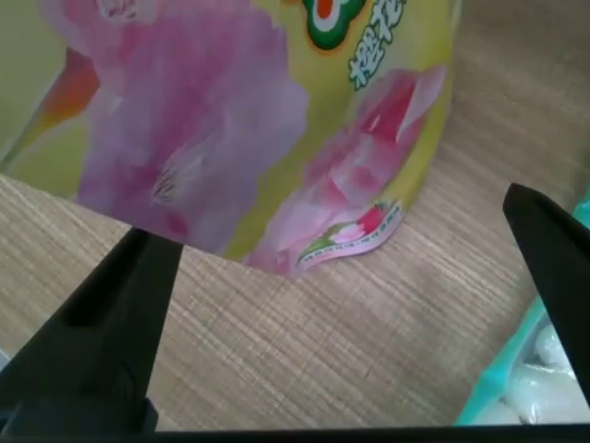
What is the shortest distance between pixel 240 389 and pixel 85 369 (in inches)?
5.02

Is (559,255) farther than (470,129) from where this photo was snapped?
No

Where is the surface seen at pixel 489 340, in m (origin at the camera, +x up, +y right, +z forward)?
(-0.054, 0.089, 0.178)

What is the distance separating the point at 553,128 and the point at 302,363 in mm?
171

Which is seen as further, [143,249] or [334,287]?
[334,287]

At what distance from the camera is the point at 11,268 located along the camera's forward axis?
208 millimetres

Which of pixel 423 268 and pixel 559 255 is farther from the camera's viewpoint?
pixel 423 268

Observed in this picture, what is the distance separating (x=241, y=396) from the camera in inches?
7.14

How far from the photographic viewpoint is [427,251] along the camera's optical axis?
0.191m

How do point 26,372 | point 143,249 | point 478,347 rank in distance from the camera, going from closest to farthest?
point 26,372 → point 143,249 → point 478,347

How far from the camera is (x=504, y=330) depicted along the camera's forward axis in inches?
7.04

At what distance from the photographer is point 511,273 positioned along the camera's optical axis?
0.185 m

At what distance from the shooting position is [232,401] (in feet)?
0.594

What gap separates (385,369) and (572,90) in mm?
173

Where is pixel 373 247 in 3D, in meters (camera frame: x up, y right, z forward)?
(-0.012, 0.036, 0.184)

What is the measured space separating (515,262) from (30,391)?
0.624 ft

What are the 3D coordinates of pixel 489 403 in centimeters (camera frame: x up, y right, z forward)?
(-7.4, 8.0, 16.0)

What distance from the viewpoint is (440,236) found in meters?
0.192

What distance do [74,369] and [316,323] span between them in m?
0.131

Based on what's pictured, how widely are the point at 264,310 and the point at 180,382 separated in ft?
0.163

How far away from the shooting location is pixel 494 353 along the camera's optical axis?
0.177 meters

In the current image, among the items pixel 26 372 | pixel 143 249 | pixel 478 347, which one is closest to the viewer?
pixel 26 372

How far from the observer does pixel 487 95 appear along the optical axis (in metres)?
0.207
